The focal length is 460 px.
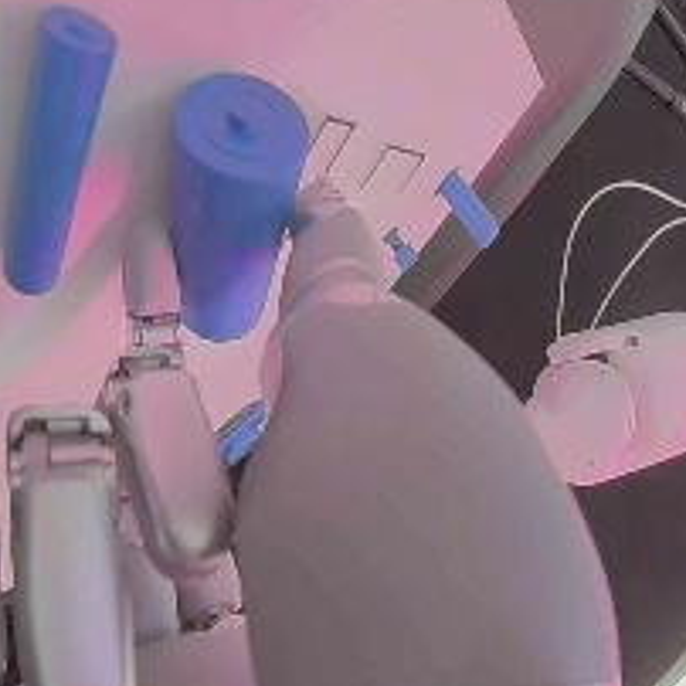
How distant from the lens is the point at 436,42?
17.0 cm

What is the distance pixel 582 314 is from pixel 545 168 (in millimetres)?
219

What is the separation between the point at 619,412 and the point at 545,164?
15.74 inches

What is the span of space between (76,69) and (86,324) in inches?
3.47

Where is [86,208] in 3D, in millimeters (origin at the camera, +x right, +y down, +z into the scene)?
(-63, -28, 101)

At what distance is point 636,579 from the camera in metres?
0.959

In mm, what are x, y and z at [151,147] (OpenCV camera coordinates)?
(-47, -40, 105)

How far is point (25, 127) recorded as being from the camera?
0.065 meters

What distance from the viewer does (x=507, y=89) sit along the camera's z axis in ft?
0.901

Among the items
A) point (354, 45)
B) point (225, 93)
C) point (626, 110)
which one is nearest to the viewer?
point (225, 93)

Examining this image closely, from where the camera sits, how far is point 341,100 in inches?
5.96

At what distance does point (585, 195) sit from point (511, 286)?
18.2cm

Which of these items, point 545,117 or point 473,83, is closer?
point 473,83

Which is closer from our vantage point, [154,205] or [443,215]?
[154,205]

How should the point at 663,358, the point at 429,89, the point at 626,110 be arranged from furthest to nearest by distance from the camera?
the point at 626,110, the point at 663,358, the point at 429,89

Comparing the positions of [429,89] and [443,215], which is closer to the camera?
[429,89]

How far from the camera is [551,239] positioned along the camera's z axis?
747 mm

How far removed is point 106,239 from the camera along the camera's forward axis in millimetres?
114

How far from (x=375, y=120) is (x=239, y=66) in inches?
3.17

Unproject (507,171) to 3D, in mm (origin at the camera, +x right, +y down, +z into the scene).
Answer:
(178, -144, 471)

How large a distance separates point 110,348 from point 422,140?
0.167 meters

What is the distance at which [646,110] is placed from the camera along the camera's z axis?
641 millimetres

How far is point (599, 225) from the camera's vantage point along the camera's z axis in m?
0.717
